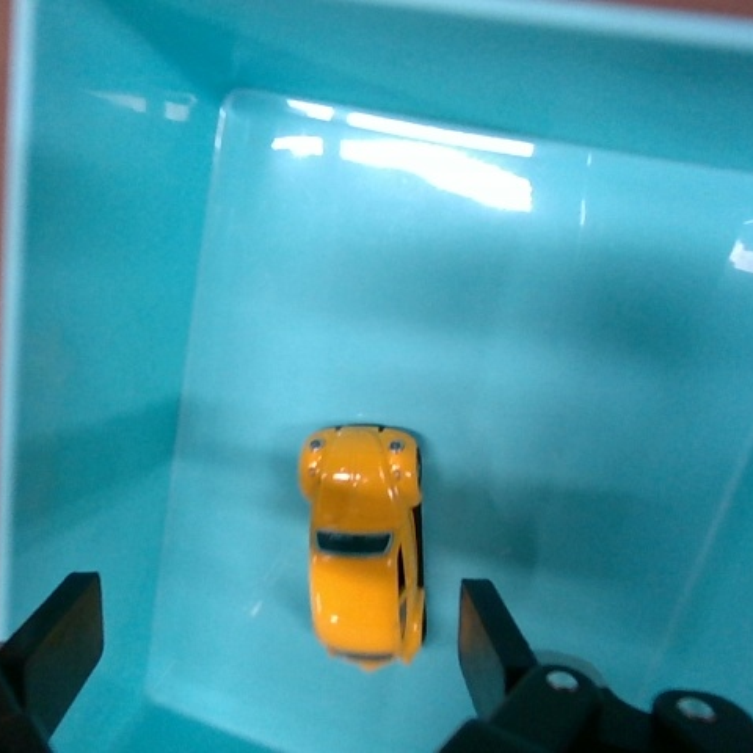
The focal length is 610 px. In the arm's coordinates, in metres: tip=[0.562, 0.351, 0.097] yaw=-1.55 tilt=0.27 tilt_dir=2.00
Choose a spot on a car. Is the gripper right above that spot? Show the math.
Car: at (363, 542)
Spot straight below the gripper: (339, 511)
Error right in the picture ≈ 0.010 m
Error up in the picture ≈ -0.010 m
Picture right, in the arm's axes = (cos(yaw), sin(yaw)) = (cos(-1.55), sin(-1.55)) = (0.021, -1.000)
Picture up, in the arm's axes = (-sin(yaw), cos(yaw)) = (1.000, 0.021)
Move = error right × picture right + error up × picture up = 0.010 × (0.021, -1.000) + (-0.010) × (1.000, 0.021) = (-0.010, -0.010) m
New position = tip + move = (0.562, 0.351) + (-0.010, -0.010) = (0.552, 0.341) m
Distance to move = √((-0.010)² + (-0.010)²) = 0.014 m
Lined up (within 0.02 m)? 0.014 < 0.02, so yes
